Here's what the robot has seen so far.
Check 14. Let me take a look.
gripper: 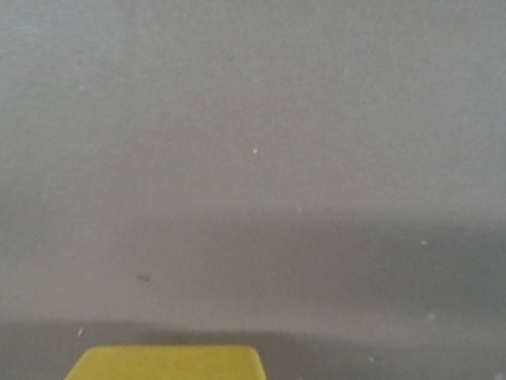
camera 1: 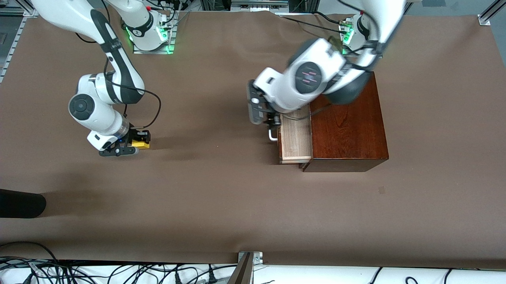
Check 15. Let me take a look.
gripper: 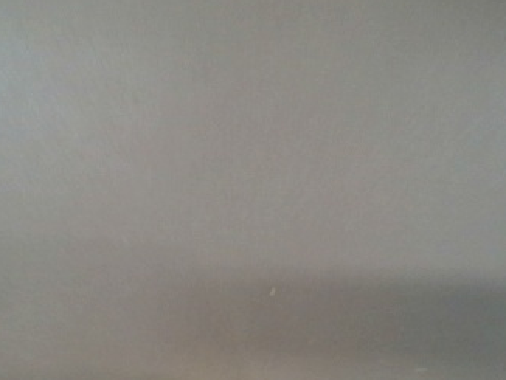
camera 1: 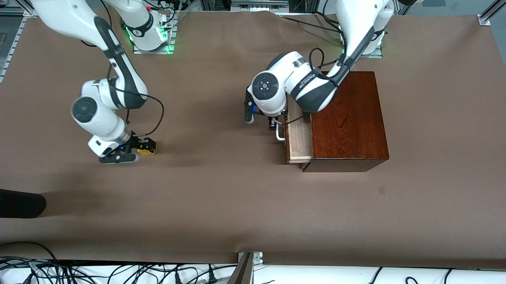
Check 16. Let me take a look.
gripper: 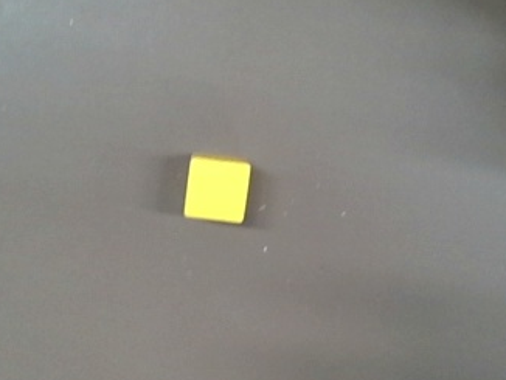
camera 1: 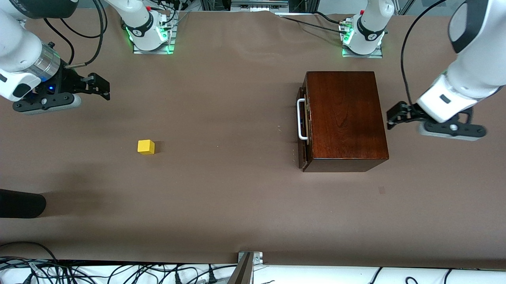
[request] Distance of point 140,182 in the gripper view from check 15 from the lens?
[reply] 0.232m
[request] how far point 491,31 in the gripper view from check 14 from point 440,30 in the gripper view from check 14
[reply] 0.017m
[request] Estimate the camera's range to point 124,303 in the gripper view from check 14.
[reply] 0.210m
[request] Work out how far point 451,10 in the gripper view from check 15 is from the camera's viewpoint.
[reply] 0.239m
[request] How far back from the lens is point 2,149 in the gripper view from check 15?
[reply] 0.229m
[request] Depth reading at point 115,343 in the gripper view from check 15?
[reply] 0.232m
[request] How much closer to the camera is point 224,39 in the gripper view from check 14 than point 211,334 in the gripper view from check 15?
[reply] 0.031m
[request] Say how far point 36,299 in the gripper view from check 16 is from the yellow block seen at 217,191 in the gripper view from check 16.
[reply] 0.209m
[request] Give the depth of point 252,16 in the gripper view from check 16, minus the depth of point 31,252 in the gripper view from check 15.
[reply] 0.297m
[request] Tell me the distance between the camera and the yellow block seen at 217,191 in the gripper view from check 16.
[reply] 0.503m
